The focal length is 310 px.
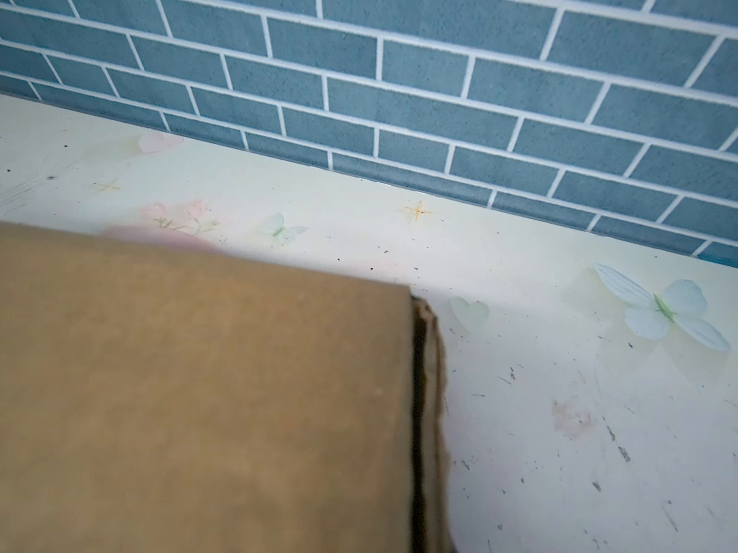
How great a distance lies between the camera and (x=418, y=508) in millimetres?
68

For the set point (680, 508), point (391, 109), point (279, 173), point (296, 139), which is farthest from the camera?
point (296, 139)

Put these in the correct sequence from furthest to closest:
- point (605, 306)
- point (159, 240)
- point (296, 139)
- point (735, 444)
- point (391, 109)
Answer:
point (296, 139) → point (391, 109) → point (159, 240) → point (605, 306) → point (735, 444)

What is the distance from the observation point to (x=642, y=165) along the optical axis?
0.309 metres

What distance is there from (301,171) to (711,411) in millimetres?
438

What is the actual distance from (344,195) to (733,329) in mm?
400

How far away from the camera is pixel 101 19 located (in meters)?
0.406

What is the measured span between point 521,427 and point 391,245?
186mm

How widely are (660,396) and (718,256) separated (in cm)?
25.9

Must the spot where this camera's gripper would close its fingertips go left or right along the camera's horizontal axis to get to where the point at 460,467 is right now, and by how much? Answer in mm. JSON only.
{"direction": "right", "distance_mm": 50}

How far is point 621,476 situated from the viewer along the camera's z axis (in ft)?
0.597

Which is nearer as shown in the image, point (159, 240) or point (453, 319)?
point (453, 319)

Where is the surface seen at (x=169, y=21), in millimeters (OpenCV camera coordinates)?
(-220, -266, 379)

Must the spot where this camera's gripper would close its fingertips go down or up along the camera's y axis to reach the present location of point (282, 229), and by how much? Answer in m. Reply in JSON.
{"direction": "up", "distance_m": 0.097}

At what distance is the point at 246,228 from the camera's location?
0.324m

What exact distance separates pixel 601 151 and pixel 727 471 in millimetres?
277

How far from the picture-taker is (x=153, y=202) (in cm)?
34.4

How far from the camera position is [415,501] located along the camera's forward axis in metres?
0.070

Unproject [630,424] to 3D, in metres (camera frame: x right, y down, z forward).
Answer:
(0.186, 0.098, 0.203)

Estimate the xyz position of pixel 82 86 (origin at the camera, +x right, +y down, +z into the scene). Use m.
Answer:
(-0.399, -0.249, 0.483)

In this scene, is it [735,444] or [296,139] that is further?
[296,139]

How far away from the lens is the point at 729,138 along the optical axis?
0.892 feet

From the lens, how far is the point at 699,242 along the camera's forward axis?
0.339 metres

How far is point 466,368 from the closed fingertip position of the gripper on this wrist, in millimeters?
153

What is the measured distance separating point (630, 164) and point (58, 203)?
58.6 centimetres

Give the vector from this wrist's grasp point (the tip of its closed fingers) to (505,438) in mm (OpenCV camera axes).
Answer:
(84, 46, 104)

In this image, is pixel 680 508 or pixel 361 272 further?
pixel 361 272
